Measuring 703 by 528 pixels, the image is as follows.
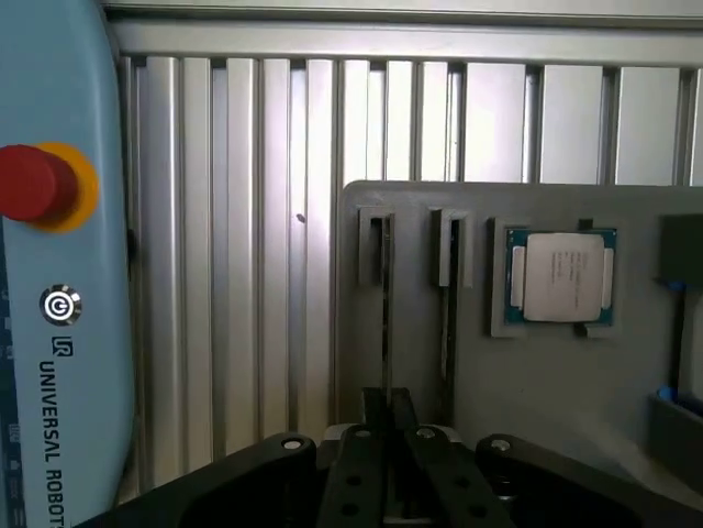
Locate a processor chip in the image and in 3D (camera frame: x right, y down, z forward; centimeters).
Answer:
(559, 276), at (9.9, 0.4, 20.3)

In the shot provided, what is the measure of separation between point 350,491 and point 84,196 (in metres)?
0.16

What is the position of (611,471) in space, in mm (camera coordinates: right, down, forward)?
(136, 105, 223)

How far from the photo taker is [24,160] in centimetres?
15.8

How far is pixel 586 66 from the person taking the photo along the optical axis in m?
0.22

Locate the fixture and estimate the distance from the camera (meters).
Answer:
[417,330], 0.218 meters

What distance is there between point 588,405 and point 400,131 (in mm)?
171

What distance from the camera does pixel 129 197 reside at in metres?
0.22

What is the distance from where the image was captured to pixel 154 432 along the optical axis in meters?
0.23

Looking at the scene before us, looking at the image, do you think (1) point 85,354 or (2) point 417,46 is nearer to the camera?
(1) point 85,354

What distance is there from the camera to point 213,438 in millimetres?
227

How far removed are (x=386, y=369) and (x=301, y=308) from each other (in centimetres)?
5.4

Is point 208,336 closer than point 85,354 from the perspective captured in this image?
No

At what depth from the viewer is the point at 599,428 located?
222 millimetres

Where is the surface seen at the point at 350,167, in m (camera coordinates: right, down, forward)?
(0.000, -0.052, 0.221)

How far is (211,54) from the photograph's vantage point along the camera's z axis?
0.22m

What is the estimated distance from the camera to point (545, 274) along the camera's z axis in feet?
0.67

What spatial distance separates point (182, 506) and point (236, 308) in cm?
15.3
